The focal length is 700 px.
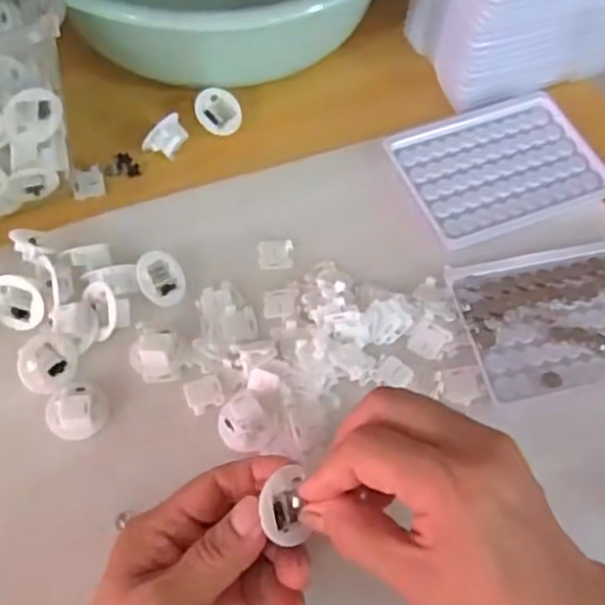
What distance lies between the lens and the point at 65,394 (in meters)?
0.371

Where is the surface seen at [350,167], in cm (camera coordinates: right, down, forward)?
(3.2, -8.7, 47.1)

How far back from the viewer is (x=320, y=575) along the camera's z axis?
0.317 metres

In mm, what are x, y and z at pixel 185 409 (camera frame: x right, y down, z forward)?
(-65, 60, 381)

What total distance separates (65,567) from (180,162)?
272 millimetres

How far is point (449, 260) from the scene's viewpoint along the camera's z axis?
1.424 ft

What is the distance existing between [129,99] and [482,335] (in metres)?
0.296

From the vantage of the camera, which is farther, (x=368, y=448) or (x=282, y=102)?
(x=282, y=102)

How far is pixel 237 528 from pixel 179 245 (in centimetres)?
20.3

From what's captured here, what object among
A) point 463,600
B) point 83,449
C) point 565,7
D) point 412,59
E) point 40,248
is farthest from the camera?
point 412,59

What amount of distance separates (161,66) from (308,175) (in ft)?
0.458

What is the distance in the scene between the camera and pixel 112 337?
39.3 cm

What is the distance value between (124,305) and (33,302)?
5.2 cm

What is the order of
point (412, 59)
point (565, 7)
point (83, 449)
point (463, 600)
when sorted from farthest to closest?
1. point (412, 59)
2. point (565, 7)
3. point (83, 449)
4. point (463, 600)

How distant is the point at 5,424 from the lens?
0.377m

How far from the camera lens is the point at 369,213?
0.456 m

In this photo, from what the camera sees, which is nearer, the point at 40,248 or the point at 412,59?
the point at 40,248

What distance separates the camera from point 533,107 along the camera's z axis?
1.663ft

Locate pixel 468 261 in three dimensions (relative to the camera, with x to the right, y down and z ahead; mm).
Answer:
(102, -24, 435)

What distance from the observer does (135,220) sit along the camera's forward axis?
1.434 feet

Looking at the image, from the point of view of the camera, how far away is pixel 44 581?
33.1 centimetres

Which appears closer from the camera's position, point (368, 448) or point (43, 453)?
point (368, 448)
